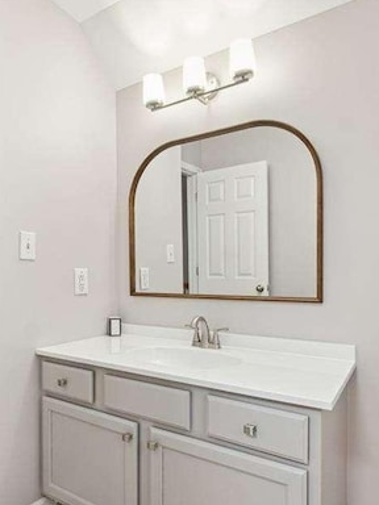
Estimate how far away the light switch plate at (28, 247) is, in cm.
171.1
